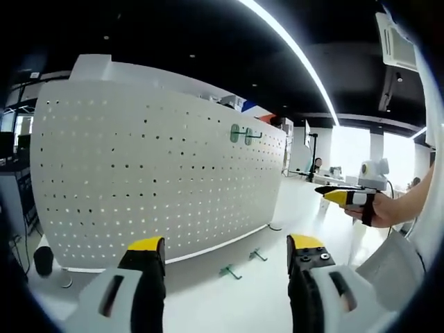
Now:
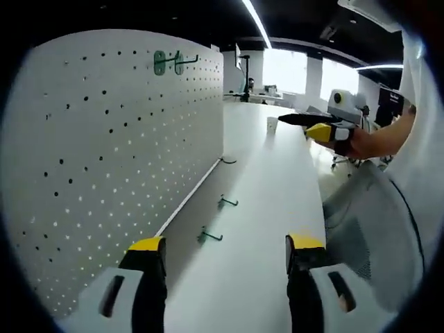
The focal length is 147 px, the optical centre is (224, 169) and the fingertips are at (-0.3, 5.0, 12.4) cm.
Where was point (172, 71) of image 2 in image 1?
[242, 141]
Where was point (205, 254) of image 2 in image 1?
[221, 284]
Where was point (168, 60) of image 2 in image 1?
[241, 133]
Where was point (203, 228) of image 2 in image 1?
[229, 266]
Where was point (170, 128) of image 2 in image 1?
[230, 183]
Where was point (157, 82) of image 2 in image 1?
[230, 146]
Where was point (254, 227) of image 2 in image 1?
[271, 281]
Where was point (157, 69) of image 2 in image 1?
[232, 137]
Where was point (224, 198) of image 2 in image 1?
[257, 252]
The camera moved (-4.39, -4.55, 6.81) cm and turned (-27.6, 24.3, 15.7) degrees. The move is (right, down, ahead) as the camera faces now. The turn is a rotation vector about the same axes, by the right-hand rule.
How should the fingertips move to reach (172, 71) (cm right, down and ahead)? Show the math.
Same point in image 1: (242, 141)
Lens distortion: too large to triangulate
Depth by eye ≈ 20.6 cm
Right of the camera ≈ -9.2 cm
Down from the camera ≈ -17.4 cm
Offset = (right, down, depth) - fingertips = (-9.2, -17.4, 20.6) - (-0.3, 5.0, 12.4) = (-8.9, -22.4, 8.2) cm
Is that point where the fingertips would close? no
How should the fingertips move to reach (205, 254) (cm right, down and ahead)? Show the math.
Same point in image 1: (221, 284)
Lens distortion: too large to triangulate
Depth by eye ≈ 24.3 cm
Right of the camera ≈ -3.5 cm
Down from the camera ≈ 16.0 cm
Offset = (right, down, depth) - fingertips = (-3.5, 16.0, 24.3) - (-0.3, 5.0, 12.4) = (-3.2, 11.0, 11.9) cm
Is that point where the fingertips would close? no
